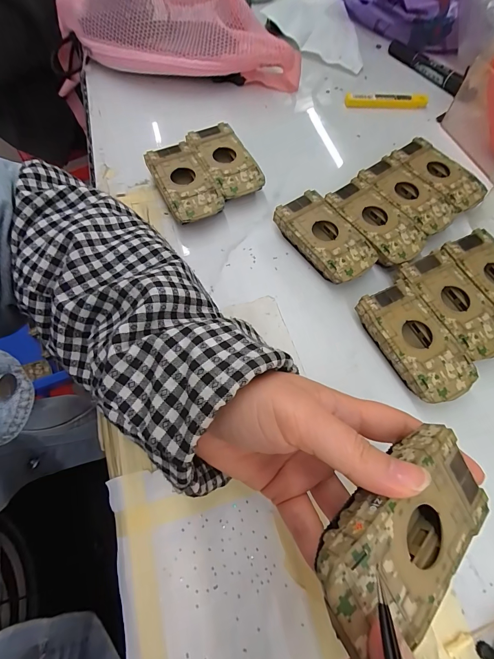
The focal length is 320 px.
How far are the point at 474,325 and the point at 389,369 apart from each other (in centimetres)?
7.6

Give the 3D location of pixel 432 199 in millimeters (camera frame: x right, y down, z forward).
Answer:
(181, -127, 310)

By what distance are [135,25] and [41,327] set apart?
37.9cm

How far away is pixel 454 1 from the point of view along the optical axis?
0.408 meters

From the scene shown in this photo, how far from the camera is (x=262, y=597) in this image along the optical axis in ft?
0.645

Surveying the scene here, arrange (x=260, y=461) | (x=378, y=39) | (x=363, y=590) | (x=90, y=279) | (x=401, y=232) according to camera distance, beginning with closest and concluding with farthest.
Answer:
(x=363, y=590) → (x=260, y=461) → (x=90, y=279) → (x=401, y=232) → (x=378, y=39)

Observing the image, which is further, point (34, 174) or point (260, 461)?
point (34, 174)

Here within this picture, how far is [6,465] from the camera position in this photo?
0.257 m

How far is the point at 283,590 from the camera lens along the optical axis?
19.8 cm

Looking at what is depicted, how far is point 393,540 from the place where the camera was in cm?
12.7

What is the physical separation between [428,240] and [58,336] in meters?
0.315

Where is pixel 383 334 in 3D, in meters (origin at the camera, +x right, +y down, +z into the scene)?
(0.107, 0.004, 0.249)

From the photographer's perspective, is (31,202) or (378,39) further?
(378,39)

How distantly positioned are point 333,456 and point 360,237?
21.6 cm

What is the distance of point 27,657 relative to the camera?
8.22 inches

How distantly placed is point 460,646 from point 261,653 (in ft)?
0.388

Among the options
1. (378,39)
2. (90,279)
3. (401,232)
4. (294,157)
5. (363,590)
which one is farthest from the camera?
(378,39)

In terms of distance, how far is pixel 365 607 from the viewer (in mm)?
117

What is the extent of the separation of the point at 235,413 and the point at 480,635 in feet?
0.693

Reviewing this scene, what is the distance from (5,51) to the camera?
0.492 meters

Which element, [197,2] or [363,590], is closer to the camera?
[363,590]

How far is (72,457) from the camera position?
1.073 ft

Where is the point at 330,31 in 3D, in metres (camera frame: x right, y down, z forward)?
(0.117, -0.418, 0.446)
